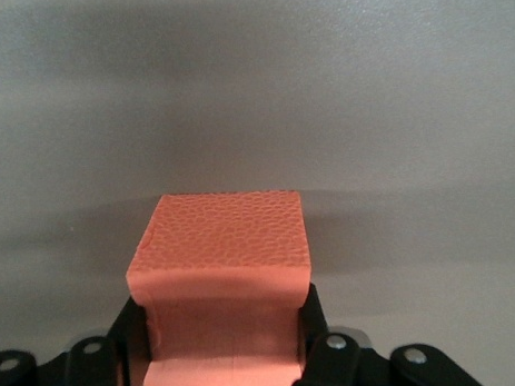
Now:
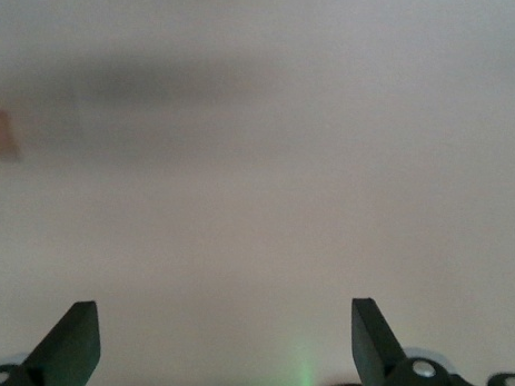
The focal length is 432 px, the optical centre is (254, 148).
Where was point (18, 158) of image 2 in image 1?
out of view
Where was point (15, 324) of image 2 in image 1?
out of view
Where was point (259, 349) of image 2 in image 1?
out of view
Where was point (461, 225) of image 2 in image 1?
out of view
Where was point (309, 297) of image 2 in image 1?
out of view
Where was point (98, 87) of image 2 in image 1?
out of view
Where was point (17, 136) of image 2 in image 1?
out of view
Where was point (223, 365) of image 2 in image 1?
out of view
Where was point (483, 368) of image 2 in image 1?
out of view
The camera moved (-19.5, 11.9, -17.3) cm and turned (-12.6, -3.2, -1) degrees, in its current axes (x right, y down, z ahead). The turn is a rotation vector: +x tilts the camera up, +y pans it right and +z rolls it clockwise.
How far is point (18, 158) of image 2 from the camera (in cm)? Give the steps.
Match in image 1: out of view, so can't triangulate
Estimated depth ≈ 48.1 cm
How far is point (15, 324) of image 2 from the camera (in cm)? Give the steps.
Match in image 1: out of view, so can't triangulate
Estimated depth ≈ 63.3 cm
